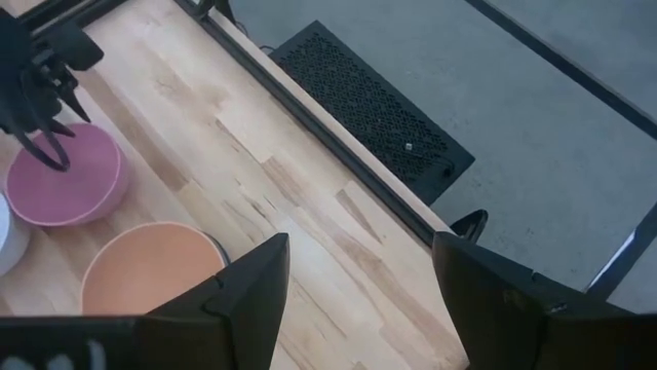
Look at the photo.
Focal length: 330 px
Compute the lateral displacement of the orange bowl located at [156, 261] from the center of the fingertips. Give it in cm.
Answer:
Left 25 centimeters
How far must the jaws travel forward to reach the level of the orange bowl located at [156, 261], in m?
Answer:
0.29 meters
